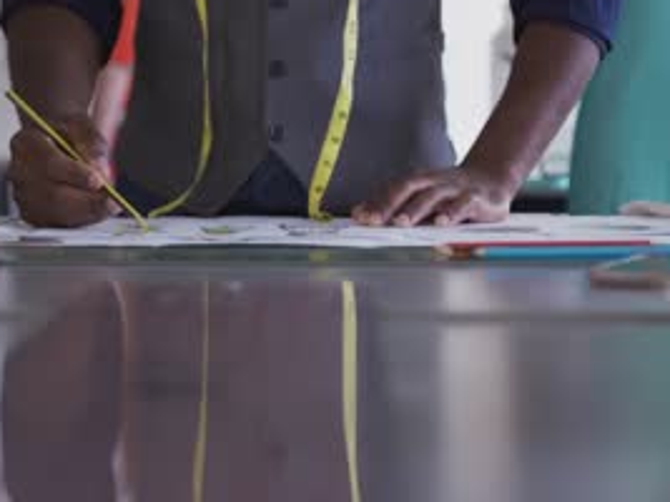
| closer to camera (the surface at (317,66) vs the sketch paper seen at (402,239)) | The sketch paper seen at (402,239) |
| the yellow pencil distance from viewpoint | 6.1ft |
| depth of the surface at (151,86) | 7.6ft |
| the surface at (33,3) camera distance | 7.5ft |
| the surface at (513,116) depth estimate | 7.0ft |
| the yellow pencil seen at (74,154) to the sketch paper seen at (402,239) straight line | 1.2ft |
